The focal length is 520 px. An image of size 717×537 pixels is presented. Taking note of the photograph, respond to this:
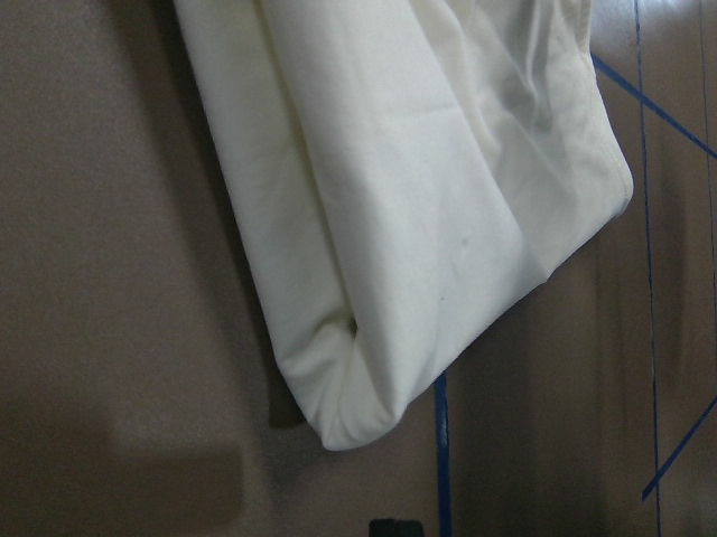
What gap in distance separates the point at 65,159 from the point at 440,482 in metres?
0.209

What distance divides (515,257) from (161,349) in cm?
16.7

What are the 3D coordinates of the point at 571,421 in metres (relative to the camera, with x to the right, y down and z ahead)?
(0.152, 0.107, 0.372)

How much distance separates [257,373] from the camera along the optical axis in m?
0.173

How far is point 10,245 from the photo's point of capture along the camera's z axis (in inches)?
4.81

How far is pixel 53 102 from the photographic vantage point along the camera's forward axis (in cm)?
12.9

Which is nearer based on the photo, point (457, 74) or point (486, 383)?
point (457, 74)

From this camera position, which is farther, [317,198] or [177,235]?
[317,198]

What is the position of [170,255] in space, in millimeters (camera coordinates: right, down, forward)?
(-55, -5, 152)

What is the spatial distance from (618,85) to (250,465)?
0.479 meters

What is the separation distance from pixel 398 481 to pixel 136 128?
0.174 m

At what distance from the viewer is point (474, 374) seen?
0.905 ft

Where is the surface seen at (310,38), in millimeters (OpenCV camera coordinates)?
(-14, -69, 153)

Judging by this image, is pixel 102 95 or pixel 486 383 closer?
pixel 102 95

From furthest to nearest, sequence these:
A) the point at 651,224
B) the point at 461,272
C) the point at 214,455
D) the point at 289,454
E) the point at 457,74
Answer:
the point at 651,224
the point at 457,74
the point at 461,272
the point at 289,454
the point at 214,455

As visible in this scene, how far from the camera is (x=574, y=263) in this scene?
384mm

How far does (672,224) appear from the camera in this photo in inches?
24.62

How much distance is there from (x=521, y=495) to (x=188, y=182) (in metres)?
0.268

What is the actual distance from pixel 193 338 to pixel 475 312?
12.1 cm

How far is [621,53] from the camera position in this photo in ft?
1.613

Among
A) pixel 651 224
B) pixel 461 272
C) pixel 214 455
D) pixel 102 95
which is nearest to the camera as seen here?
pixel 102 95

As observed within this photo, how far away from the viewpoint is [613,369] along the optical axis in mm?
442

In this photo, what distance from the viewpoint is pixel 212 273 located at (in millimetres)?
161
